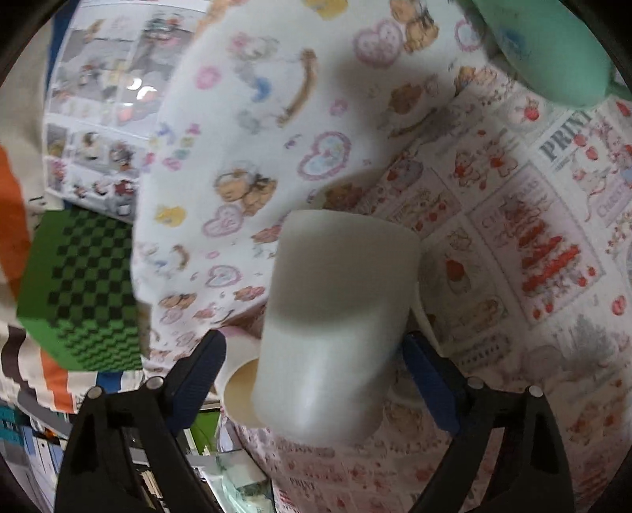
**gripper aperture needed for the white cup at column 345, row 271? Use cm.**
6.3cm

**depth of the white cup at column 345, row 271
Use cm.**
9.3cm

